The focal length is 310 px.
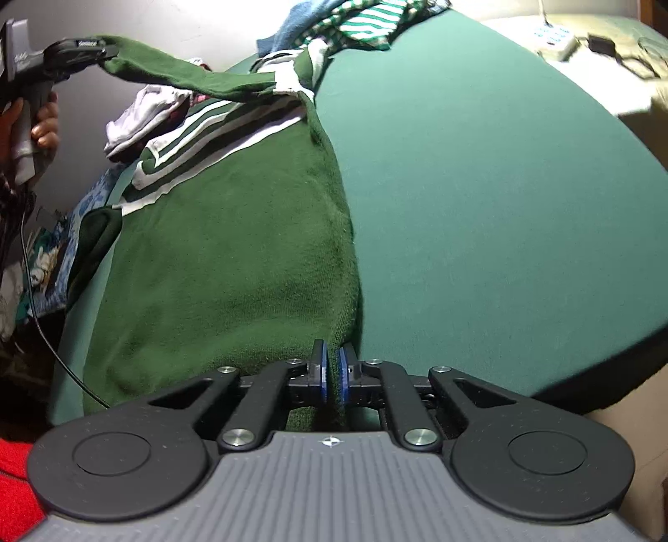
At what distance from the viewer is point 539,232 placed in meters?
0.157

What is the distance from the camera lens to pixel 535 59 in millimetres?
231

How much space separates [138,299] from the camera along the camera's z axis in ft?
0.893

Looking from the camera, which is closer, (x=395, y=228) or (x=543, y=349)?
(x=543, y=349)

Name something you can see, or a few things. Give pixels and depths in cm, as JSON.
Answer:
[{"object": "green table", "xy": [479, 187], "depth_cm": 18.8}]

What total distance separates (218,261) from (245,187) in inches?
3.37

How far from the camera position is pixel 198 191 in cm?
32.5

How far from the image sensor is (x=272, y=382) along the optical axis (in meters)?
0.082

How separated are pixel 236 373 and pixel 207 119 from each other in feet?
1.533

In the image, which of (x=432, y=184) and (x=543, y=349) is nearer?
(x=543, y=349)

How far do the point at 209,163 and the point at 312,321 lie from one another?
0.921 feet

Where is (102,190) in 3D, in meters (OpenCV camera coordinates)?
(-0.621, -0.215, 0.653)

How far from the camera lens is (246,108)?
1.246 ft

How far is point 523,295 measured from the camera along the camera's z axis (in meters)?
0.146

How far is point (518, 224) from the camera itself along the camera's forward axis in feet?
0.541

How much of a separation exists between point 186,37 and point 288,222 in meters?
0.686

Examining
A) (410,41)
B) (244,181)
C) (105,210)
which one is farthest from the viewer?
(105,210)

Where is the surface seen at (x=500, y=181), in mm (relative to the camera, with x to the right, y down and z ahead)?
(114, -60, 183)
